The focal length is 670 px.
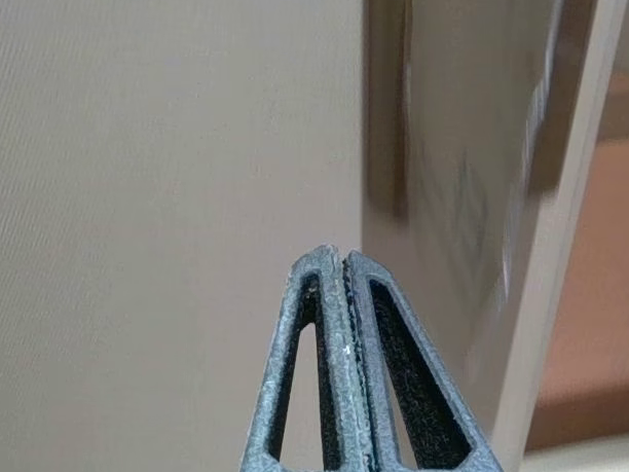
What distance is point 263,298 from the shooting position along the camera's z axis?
293 mm

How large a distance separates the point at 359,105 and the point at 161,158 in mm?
76

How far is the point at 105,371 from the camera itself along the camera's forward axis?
290 mm

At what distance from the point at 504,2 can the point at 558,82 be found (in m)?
0.043

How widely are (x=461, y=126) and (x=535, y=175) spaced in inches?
1.71

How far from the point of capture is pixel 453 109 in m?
0.252

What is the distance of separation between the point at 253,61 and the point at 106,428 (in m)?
0.181

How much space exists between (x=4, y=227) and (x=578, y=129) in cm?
23.2

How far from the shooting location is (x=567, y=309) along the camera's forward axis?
2.363 feet

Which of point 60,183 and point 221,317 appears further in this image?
point 221,317

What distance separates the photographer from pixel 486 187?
27.0cm

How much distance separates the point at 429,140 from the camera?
26.3 cm

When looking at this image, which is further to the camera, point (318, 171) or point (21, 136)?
point (318, 171)

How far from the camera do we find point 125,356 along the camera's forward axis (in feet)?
0.946

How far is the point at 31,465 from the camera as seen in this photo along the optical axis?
30.5 cm

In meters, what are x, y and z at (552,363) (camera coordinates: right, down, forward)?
(0.229, 0.125, 0.657)

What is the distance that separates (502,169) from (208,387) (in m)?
0.162

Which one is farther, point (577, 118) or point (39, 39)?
point (577, 118)

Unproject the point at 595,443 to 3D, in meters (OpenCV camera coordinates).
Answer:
(0.279, 0.208, 0.668)

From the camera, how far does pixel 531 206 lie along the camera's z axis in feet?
1.004

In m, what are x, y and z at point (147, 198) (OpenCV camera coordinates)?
(-0.064, -0.014, 0.255)
